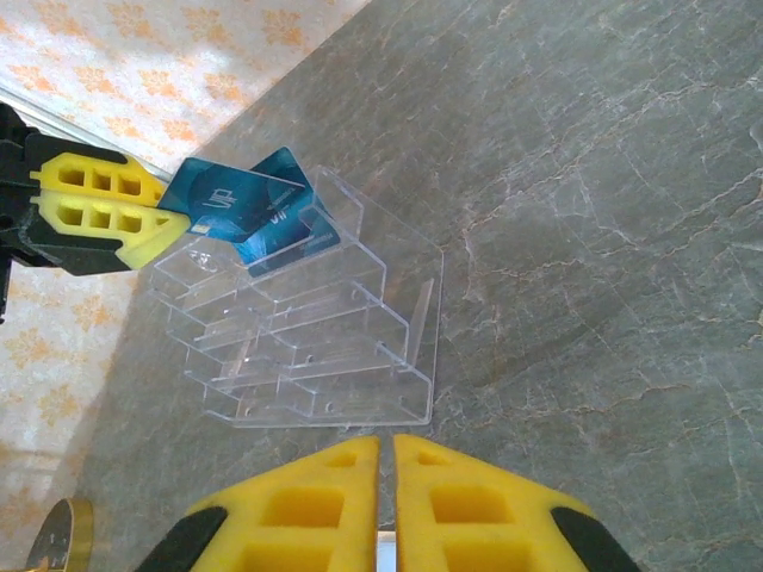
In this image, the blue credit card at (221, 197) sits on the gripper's left.
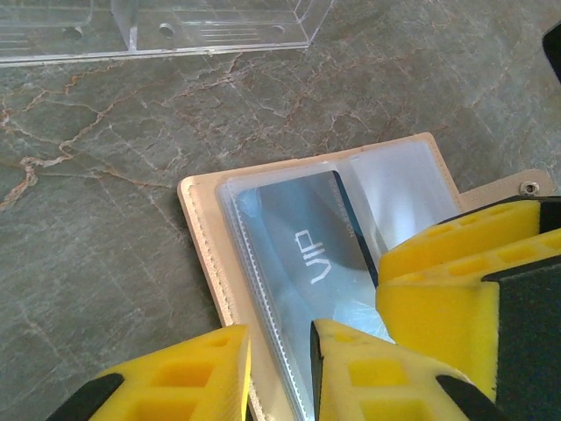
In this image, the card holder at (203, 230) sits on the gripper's left.
